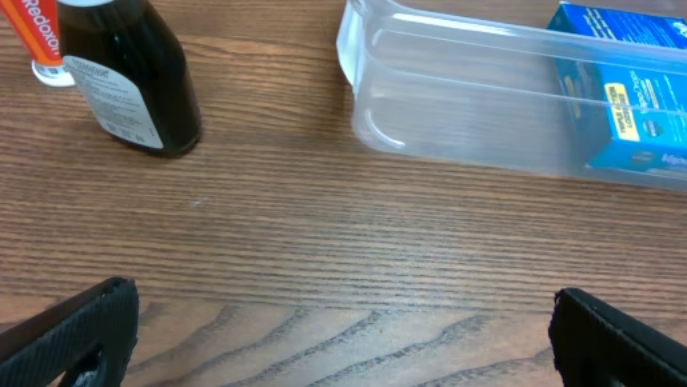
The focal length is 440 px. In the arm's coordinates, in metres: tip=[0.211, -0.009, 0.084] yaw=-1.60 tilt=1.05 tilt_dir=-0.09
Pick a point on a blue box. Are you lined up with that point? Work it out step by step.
Blue box: at (663, 143)
Where the gripper would land if lowered vertically: (314, 366)
Error right in the picture ≈ 0.154 m
Error up in the picture ≈ 0.091 m
Picture right, in the arm's axes = (cos(yaw), sin(yaw)) = (cos(-1.60), sin(-1.60)) = (-0.029, -1.000)
Picture up, in the arm's axes = (-sin(yaw), cos(yaw)) = (1.000, -0.029)
Move = error right · picture right + error up · picture up = 0.154 · (-0.029, -1.000) + 0.091 · (1.000, -0.029) = (0.087, -0.157) m
New position = tip + move = (0.211, -0.009) + (0.087, -0.157) = (0.298, -0.166) m
Length of the move = √(0.087² + (-0.157)²) = 0.179 m
Lined up (within 0.02 m)? 0.179 ≥ 0.02, so no
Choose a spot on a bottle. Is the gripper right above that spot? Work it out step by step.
Bottle: at (120, 48)
Where the gripper would land if lowered vertically: (314, 366)
Error right in the picture ≈ -0.082 m
Error up in the picture ≈ 0.097 m
Picture right, in the arm's axes = (cos(yaw), sin(yaw)) = (cos(-1.60), sin(-1.60)) = (-0.029, -1.000)
Picture up, in the arm's axes = (-sin(yaw), cos(yaw)) = (1.000, -0.029)
Move = error right · picture right + error up · picture up = -0.082 · (-0.029, -1.000) + 0.097 · (1.000, -0.029) = (0.099, 0.079) m
New position = tip + move = (0.211, -0.009) + (0.099, 0.079) = (0.310, 0.070) m
Length of the move = √(0.099² + 0.079²) = 0.127 m
Lined up (within 0.02 m)? 0.127 ≥ 0.02, so no
